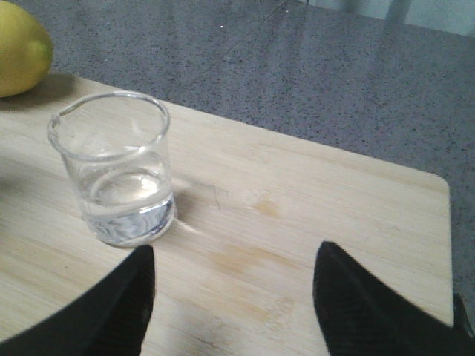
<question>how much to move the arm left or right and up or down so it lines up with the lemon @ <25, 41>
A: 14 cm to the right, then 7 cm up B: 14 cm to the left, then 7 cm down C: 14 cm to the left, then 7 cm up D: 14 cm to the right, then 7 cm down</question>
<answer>C: 14 cm to the left, then 7 cm up</answer>
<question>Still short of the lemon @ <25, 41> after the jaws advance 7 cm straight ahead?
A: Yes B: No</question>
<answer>A: Yes</answer>
